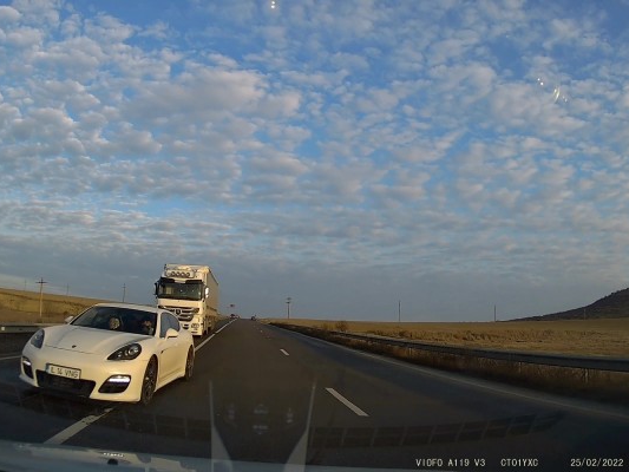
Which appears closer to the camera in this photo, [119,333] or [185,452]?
[185,452]

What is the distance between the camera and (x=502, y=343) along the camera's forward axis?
142ft

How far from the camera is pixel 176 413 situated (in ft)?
27.4

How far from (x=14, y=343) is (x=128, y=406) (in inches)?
445

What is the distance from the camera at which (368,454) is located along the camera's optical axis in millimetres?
6479

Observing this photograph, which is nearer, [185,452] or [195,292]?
[185,452]

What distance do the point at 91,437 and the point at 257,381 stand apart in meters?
6.19

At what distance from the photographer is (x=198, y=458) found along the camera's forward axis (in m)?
5.32

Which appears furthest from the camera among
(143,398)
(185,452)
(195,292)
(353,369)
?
(195,292)

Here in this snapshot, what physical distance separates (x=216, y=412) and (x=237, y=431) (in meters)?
1.33

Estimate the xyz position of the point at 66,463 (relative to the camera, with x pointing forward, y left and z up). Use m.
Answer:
(4.46, 1.91, -1.75)

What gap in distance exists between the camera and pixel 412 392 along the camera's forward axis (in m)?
11.9

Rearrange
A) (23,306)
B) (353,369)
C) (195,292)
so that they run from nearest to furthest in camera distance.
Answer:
1. (353,369)
2. (195,292)
3. (23,306)

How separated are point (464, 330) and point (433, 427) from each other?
71953 millimetres

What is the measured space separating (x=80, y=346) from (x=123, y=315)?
83.9 inches

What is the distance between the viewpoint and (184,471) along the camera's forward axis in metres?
4.47

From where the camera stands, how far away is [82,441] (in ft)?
20.7

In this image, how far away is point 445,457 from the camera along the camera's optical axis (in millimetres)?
6435

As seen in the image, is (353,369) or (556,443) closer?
(556,443)

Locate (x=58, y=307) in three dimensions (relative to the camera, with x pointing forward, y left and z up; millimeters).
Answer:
(57233, 25298, -7066)

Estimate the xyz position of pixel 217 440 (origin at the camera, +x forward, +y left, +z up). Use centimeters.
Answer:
(673, 112, -236)

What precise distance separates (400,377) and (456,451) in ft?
27.7

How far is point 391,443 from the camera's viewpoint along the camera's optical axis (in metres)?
7.10
